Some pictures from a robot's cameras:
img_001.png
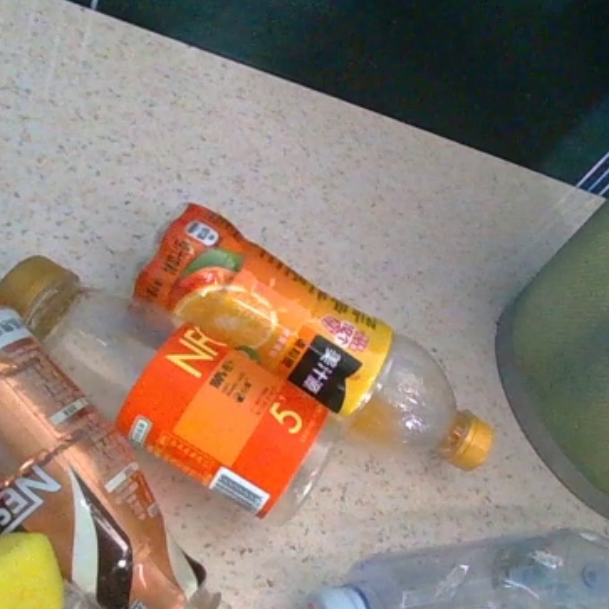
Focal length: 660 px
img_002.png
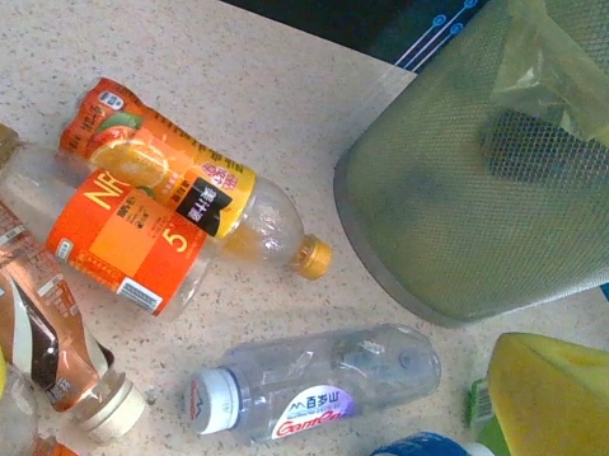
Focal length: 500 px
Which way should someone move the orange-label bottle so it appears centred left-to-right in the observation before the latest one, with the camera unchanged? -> right
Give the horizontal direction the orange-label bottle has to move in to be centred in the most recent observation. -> right
